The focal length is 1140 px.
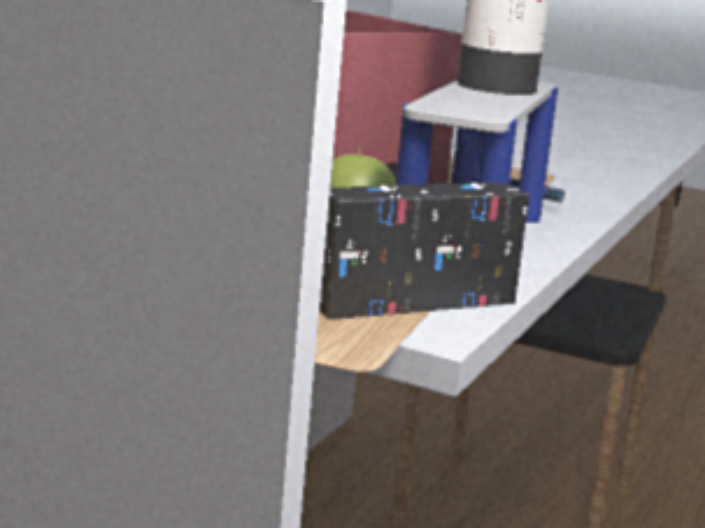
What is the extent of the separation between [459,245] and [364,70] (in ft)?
1.062

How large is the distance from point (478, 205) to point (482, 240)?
2.9 cm

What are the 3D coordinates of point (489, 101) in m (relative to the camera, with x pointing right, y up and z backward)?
(0.121, 0.143, -0.988)

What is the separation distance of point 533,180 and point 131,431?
0.639 m

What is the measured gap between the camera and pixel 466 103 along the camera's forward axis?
38.00 inches

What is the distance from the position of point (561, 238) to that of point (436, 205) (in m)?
0.293

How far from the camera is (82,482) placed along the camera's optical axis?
0.605m

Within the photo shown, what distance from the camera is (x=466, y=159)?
1.142 meters

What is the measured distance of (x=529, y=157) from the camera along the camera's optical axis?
1120 millimetres

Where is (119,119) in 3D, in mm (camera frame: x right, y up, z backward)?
(-110, 69, -539)

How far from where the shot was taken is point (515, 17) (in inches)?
39.64

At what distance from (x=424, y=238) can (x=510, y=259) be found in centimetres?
8.2

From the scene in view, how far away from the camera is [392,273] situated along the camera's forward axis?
845 mm

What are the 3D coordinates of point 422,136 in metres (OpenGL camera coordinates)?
(0.058, 0.106, -0.932)

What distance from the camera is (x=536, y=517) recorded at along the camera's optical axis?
236.8 cm

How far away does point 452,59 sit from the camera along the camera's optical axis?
47.20 inches

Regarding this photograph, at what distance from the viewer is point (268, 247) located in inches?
20.42
